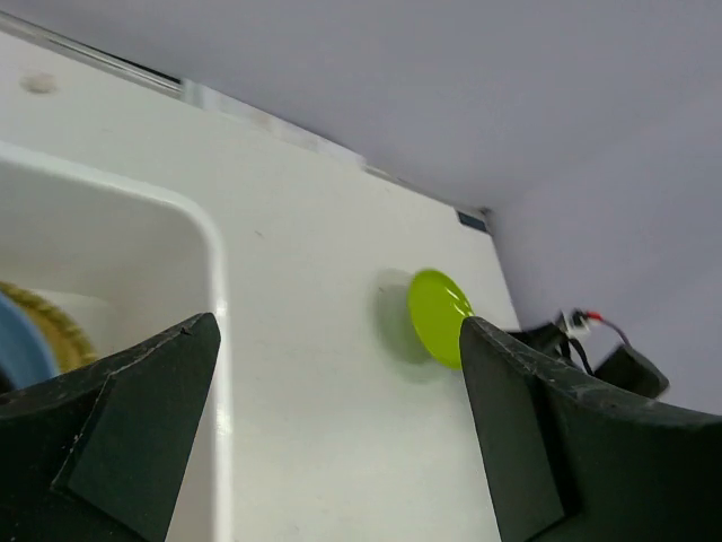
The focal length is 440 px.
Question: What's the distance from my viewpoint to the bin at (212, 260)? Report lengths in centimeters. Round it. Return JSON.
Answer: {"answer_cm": 30}

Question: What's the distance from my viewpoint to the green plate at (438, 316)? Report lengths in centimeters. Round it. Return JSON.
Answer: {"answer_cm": 67}

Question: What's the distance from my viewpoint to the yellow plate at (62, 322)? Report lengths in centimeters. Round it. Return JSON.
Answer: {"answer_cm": 30}

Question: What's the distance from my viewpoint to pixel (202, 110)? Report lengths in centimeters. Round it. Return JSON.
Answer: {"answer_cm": 57}

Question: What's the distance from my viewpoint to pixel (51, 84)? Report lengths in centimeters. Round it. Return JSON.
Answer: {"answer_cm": 45}

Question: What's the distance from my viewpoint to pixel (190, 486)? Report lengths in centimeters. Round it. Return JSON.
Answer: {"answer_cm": 26}

